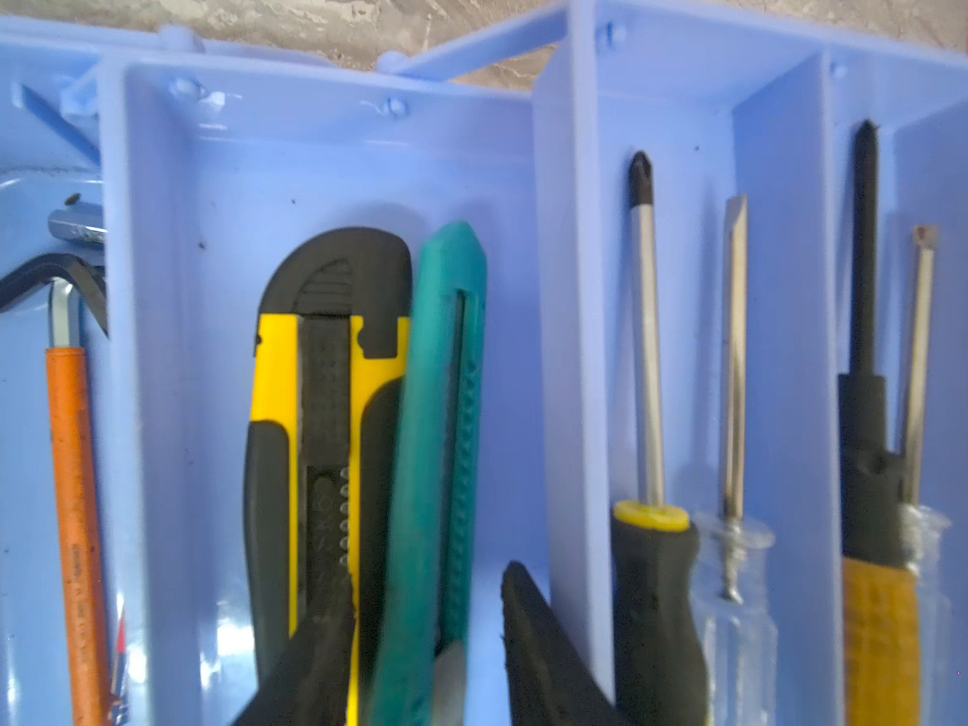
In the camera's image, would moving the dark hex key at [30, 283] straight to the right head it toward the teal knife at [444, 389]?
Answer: yes
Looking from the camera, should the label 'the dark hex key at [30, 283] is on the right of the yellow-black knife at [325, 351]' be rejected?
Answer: yes
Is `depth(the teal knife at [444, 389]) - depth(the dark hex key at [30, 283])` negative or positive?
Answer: negative
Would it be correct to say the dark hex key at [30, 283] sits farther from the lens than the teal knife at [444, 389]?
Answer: yes
